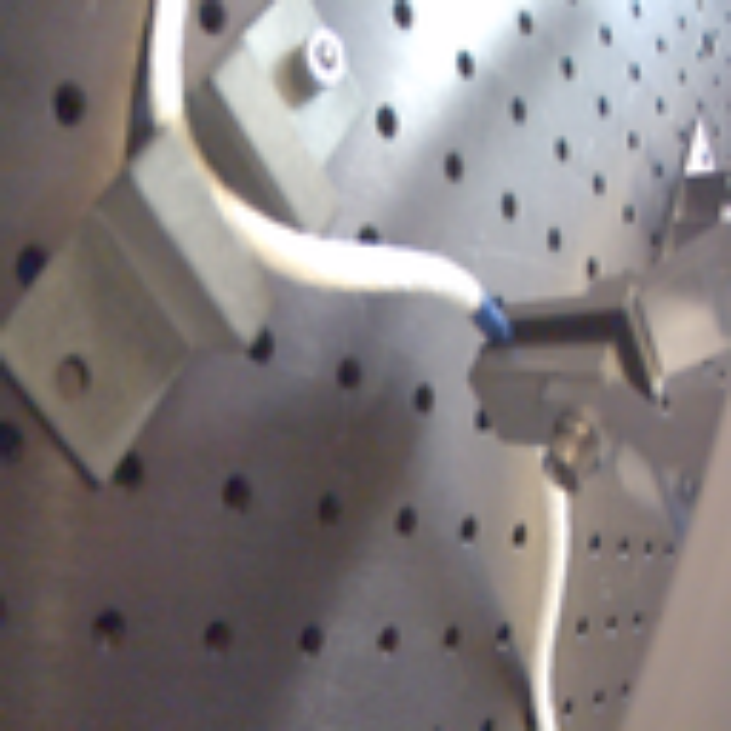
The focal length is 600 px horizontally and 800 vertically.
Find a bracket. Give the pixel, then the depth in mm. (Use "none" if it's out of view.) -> [145, 259], 101 millimeters
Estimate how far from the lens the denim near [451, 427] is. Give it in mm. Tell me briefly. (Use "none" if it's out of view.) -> none
